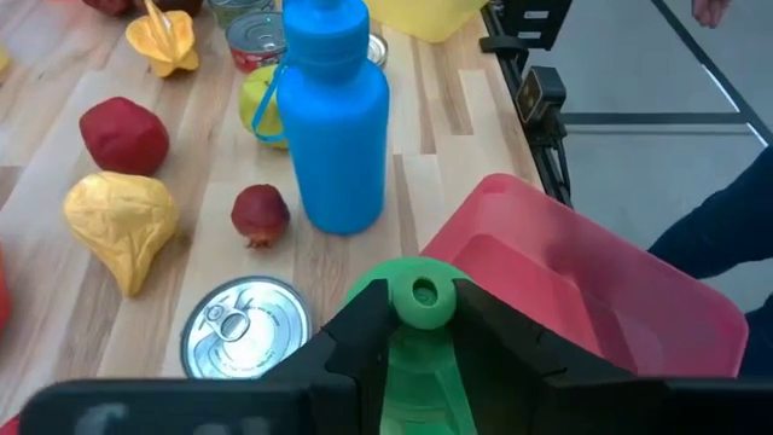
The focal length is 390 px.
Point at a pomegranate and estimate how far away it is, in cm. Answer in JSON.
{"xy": [260, 214], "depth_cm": 30.8}
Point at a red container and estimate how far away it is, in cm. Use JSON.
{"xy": [580, 278], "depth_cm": 31.4}
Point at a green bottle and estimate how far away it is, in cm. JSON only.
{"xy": [417, 332], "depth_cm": 10.2}
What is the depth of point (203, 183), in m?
0.37
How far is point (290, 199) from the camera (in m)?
0.37
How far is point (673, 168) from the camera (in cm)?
150.3
